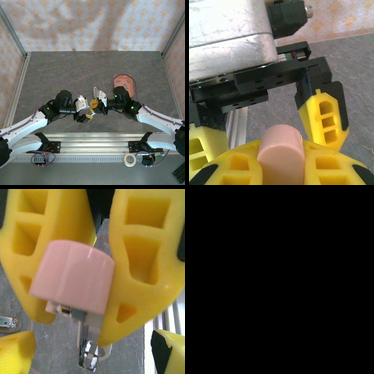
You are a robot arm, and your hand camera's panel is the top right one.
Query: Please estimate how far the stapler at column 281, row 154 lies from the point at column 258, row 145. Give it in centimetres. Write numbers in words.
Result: Two centimetres
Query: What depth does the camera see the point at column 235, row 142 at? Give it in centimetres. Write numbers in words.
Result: Thirty-two centimetres
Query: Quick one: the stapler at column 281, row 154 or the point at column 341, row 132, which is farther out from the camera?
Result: The point at column 341, row 132
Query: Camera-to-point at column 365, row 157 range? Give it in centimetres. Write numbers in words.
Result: Twenty-seven centimetres
